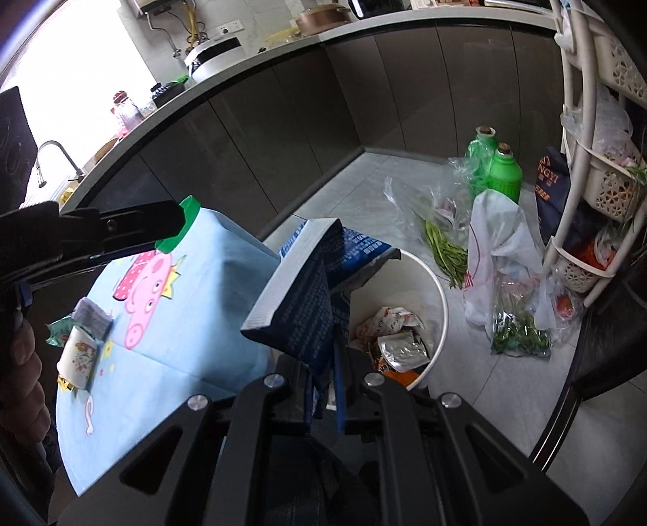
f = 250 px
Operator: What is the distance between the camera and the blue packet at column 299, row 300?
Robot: 9.5 centimetres
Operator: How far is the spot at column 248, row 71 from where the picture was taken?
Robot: 76.9 centimetres
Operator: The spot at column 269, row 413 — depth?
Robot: 6.6 centimetres
